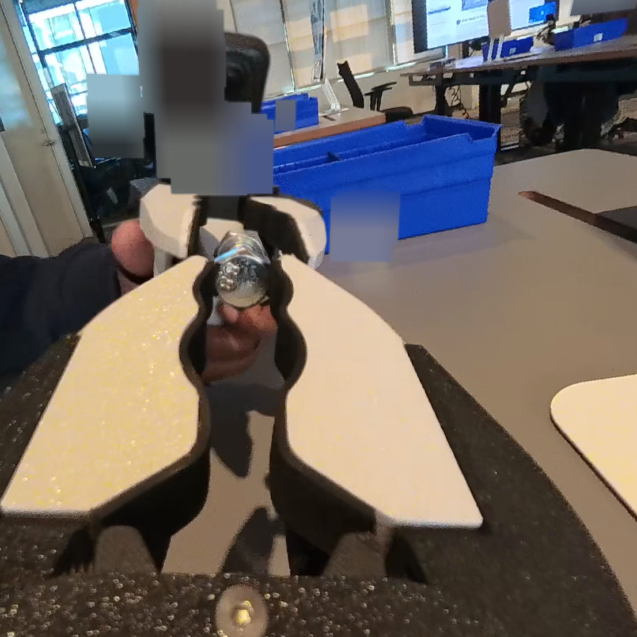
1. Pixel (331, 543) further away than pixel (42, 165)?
Nope.
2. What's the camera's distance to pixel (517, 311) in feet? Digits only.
1.2
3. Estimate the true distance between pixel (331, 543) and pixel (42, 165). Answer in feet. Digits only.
14.2
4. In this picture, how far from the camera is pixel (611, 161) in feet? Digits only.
2.3
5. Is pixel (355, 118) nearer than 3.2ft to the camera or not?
Nope.
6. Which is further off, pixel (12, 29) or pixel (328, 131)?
pixel (12, 29)
